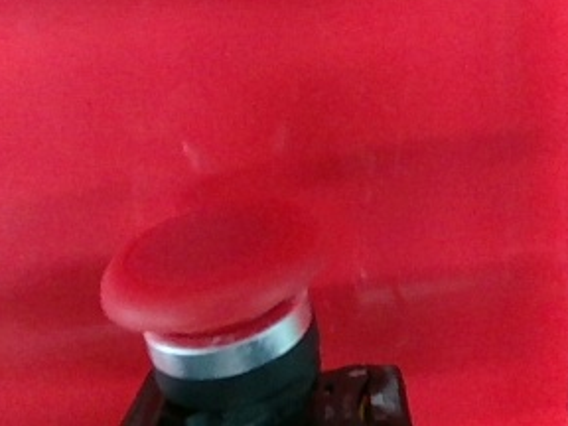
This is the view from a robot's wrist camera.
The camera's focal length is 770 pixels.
the camera and pixel (464,101) more than 10 inches apart? True or false?
False.
What's the camera's distance to pixel (142,135)?
6.5 inches.
Could you estimate how far pixel (389,202) is from the camera?
6.9 inches.
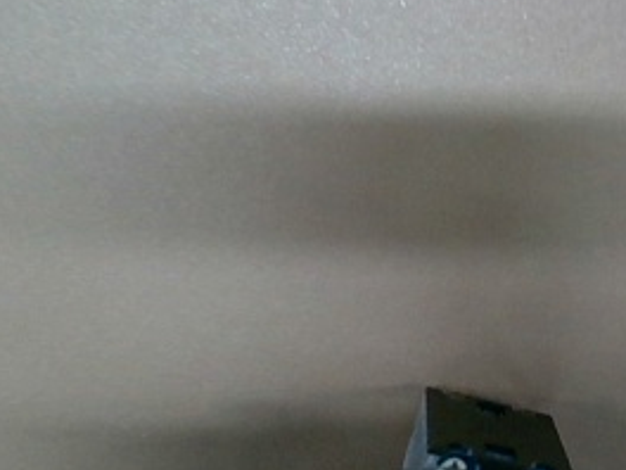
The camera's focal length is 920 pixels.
the camera and pixel (624,136) more than 4 inches apart? True or false?
True.
What's the camera's distance to pixel (468,423)?
7.5 inches.
Could you estimate how far pixel (131,117) is from the camera?
7.9 inches.
